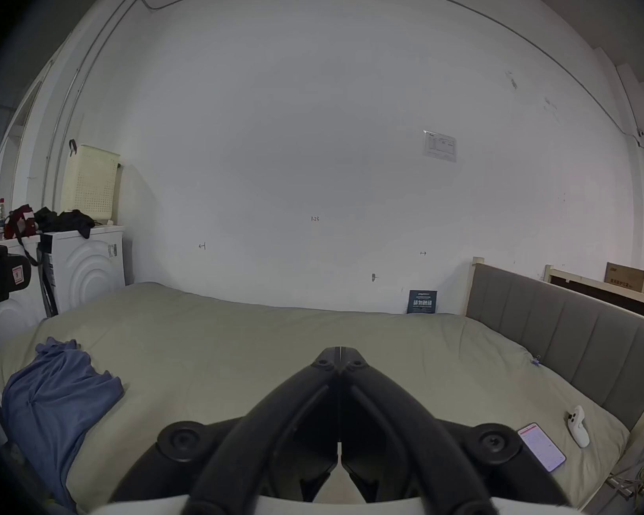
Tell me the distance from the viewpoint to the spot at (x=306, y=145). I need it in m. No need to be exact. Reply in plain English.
It's 1.10 m away.
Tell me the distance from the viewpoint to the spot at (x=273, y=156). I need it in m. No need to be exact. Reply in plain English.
It's 1.11 m away.
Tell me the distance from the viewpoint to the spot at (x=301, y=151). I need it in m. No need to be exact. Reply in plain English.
It's 1.10 m away.
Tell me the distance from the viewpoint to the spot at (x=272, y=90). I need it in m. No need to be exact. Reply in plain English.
It's 1.05 m away.
